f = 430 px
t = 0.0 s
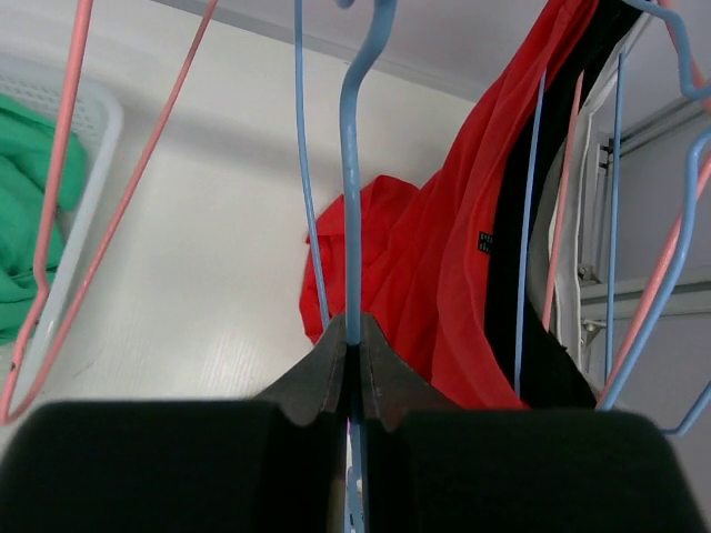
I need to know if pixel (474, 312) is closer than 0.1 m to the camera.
no

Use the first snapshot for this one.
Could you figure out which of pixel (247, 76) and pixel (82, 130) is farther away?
pixel (247, 76)

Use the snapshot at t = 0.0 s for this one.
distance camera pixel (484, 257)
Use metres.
0.324 m

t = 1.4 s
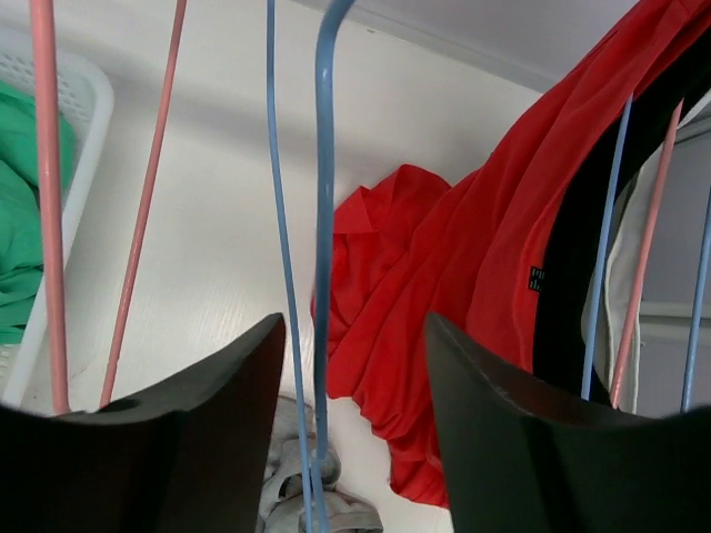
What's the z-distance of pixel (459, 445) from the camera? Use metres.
0.102 m

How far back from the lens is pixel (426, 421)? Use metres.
0.464 m

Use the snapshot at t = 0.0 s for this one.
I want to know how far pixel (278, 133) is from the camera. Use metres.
0.564 m

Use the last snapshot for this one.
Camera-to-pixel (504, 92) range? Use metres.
0.555 m

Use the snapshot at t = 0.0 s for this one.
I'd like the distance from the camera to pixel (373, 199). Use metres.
0.550 m

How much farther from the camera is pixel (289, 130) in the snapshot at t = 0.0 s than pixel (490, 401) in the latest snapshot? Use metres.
0.490 m

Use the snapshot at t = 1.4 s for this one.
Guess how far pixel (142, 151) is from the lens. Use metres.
0.466 m

